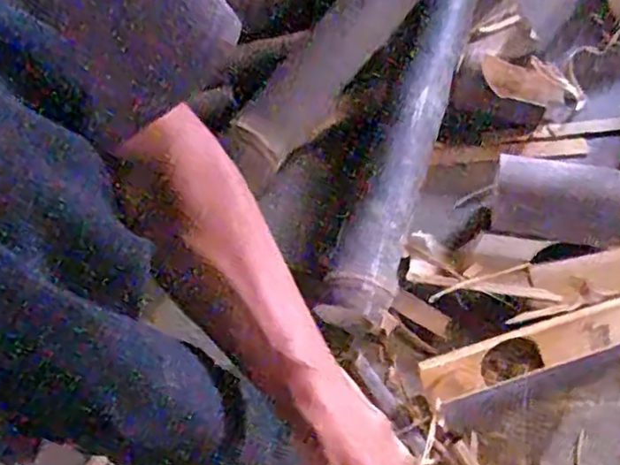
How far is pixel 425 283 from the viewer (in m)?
0.623

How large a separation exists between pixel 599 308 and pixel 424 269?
17.3 cm

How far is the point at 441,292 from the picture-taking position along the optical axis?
61.6cm

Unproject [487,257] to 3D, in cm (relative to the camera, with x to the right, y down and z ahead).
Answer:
(18.0, 2.5, 63.3)

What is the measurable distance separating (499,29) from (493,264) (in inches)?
12.94

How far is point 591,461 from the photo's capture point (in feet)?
1.784

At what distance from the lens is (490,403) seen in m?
0.570

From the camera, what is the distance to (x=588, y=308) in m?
0.580

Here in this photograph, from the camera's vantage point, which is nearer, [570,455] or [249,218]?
[249,218]

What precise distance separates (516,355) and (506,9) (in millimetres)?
456

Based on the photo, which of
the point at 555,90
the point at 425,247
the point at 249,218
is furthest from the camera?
the point at 555,90

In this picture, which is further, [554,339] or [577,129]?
[577,129]

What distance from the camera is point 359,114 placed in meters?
0.727

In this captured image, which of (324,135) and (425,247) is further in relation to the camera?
(324,135)

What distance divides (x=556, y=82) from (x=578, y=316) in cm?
28.6

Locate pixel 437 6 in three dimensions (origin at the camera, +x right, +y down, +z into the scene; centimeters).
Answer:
(15.7, -27.6, 78.9)

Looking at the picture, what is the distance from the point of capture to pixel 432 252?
644 millimetres

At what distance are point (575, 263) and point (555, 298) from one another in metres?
0.051

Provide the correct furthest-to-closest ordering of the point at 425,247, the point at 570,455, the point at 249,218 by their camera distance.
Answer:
the point at 425,247 → the point at 570,455 → the point at 249,218

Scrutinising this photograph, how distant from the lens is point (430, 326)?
603 millimetres

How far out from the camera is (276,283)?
0.370 m

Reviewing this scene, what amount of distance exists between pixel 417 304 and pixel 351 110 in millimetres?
244

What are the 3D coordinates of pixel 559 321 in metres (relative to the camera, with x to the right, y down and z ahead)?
(0.236, 0.084, 0.582)
